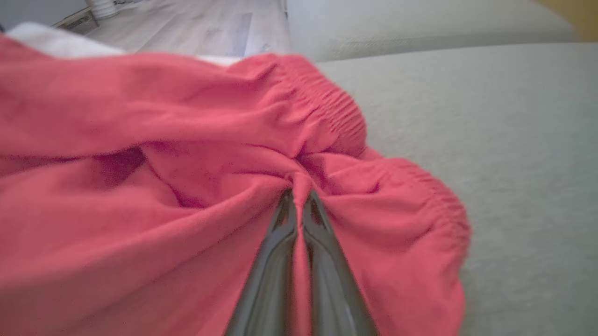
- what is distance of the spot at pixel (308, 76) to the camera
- It's about 12.0 centimetres away.
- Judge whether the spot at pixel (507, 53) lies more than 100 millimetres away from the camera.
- yes
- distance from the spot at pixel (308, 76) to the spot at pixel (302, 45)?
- Around 47.3 centimetres, point to point.
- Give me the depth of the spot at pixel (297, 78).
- It's about 11.9 centimetres away.
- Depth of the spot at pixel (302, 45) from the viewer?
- About 52.0 centimetres from the camera.
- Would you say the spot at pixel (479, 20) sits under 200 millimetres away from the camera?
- no
